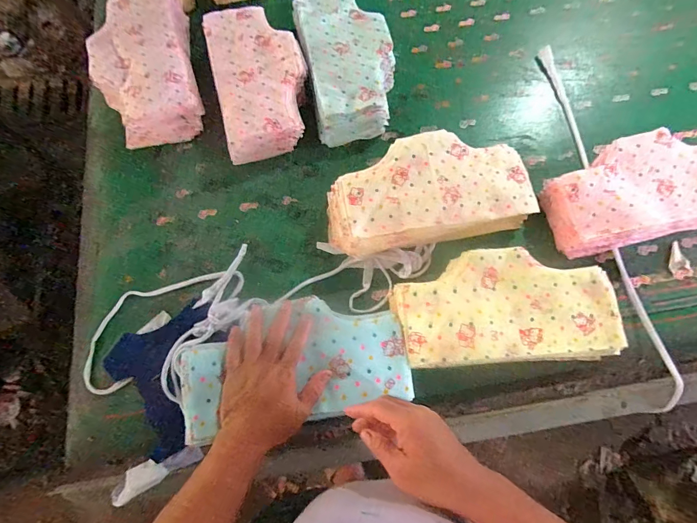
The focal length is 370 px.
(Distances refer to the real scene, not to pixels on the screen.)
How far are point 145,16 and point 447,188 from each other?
72.9 centimetres

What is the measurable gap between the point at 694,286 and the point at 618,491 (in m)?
1.181

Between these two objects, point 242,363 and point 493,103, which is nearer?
point 242,363

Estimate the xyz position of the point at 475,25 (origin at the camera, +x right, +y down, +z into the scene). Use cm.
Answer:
(27.5, -51.3, 82.2)

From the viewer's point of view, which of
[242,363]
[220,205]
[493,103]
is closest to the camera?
[242,363]

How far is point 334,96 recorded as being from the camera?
0.678 meters

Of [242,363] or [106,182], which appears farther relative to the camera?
[106,182]

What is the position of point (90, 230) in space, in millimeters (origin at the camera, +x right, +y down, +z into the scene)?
(-486, -57, 692)

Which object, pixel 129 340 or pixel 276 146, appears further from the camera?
pixel 276 146

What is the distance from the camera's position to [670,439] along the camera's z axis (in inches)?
54.09

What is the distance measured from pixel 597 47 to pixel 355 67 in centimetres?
52.4

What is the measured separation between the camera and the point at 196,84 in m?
0.728

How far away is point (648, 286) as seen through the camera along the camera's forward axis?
0.625m

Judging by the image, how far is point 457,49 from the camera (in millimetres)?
803

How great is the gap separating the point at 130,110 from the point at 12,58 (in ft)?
6.407

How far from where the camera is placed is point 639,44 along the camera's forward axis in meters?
0.802

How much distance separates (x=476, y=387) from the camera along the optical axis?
0.626 meters

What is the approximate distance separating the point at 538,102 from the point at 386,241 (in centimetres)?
45.7

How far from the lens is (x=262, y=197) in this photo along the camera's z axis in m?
0.689

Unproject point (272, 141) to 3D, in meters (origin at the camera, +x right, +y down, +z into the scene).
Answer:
(-0.139, -0.217, 0.676)

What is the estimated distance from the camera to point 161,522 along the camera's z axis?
399 mm

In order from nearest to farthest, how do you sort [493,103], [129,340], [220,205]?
1. [129,340]
2. [220,205]
3. [493,103]

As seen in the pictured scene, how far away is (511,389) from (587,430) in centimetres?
103.2
